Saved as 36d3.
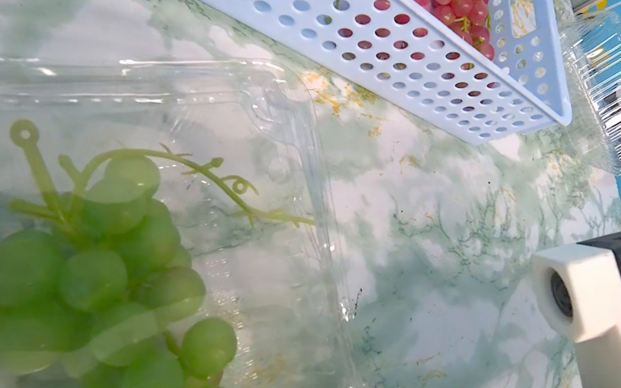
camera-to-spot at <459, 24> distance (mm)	355
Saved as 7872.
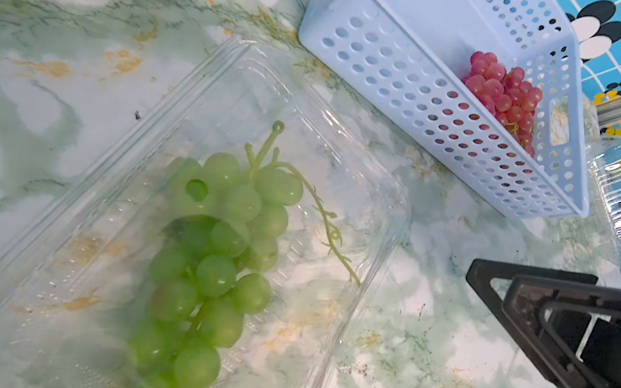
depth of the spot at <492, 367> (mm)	380
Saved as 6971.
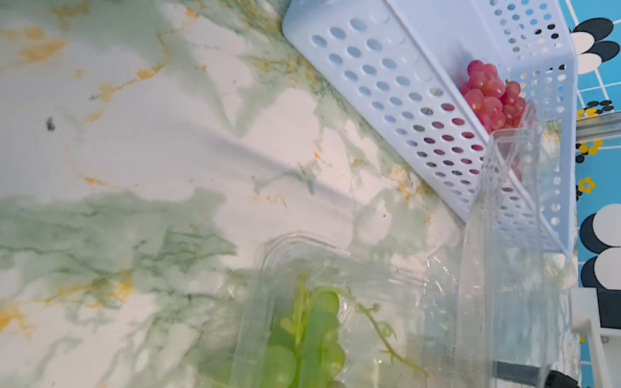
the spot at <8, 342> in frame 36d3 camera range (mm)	142
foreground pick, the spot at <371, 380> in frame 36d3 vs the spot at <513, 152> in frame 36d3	spot at <371, 380> in frame 36d3
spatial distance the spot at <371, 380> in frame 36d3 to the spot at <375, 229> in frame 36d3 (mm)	86
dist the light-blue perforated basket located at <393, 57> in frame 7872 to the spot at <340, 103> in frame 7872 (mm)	57
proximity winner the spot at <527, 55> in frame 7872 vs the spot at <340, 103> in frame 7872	spot at <340, 103> in frame 7872
